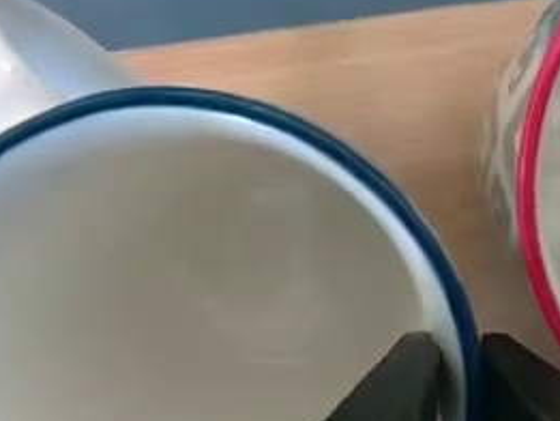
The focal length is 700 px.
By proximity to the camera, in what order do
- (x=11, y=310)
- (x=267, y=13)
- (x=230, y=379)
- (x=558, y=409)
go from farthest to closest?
(x=267, y=13)
(x=230, y=379)
(x=11, y=310)
(x=558, y=409)

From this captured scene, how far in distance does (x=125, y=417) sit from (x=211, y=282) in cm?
3.4

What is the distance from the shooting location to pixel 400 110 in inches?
7.71

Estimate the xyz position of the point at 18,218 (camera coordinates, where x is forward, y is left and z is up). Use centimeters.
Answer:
(11.9, 4.1, -0.1)

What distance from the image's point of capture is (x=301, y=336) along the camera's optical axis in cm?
15.9

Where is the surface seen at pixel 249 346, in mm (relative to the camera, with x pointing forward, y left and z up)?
(159, 6, -31)

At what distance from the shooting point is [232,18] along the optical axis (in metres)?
0.245

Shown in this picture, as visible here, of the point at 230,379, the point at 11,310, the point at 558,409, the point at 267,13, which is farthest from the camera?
the point at 267,13

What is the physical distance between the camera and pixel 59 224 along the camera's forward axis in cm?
12.6

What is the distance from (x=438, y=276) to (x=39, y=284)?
7.4 cm

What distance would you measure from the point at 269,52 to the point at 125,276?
83 mm

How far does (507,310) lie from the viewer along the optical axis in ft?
0.647

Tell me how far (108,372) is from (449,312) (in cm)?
7.6

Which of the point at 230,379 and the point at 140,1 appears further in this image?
the point at 140,1

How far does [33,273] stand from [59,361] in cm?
1.8

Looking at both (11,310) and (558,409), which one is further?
(11,310)

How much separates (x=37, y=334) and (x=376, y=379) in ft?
0.237

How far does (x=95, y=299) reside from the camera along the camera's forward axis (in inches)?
5.50

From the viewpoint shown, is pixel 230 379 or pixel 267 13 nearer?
pixel 230 379

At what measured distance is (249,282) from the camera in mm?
159

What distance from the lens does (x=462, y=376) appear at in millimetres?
94

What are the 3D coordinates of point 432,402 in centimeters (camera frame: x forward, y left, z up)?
(8.5, -1.9, -2.4)

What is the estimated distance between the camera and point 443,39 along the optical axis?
0.192m
